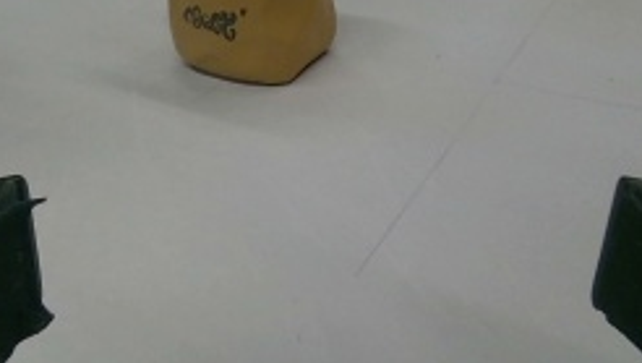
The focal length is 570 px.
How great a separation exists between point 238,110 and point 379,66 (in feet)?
0.25

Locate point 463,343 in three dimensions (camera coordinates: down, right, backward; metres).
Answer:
(0.044, 0.038, -0.158)

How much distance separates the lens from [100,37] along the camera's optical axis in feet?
1.11

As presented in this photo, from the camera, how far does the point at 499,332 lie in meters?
0.16

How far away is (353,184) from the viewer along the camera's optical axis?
8.43 inches

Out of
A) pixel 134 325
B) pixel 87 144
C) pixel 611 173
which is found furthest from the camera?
pixel 87 144

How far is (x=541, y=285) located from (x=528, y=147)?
0.233 feet

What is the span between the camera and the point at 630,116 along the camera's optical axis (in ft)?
0.79

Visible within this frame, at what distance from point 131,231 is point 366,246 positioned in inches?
3.30

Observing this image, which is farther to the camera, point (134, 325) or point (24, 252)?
point (134, 325)

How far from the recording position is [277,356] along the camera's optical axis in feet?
0.51

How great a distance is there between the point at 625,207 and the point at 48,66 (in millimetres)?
309

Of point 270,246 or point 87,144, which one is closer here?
point 270,246

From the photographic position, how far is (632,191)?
0.09 m

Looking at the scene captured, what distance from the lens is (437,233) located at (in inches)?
7.53

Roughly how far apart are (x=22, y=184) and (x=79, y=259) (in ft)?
0.38

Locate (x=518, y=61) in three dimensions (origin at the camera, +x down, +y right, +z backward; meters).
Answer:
(-0.058, 0.094, -0.281)

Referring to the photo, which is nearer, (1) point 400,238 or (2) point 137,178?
(1) point 400,238

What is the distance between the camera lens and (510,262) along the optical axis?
180mm

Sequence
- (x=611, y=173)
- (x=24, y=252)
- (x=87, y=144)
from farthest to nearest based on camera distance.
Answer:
(x=87, y=144)
(x=611, y=173)
(x=24, y=252)

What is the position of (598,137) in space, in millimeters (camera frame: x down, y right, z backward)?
(-17, 107, -229)

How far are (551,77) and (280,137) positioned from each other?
12.7 centimetres

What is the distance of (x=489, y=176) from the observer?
21.4 cm
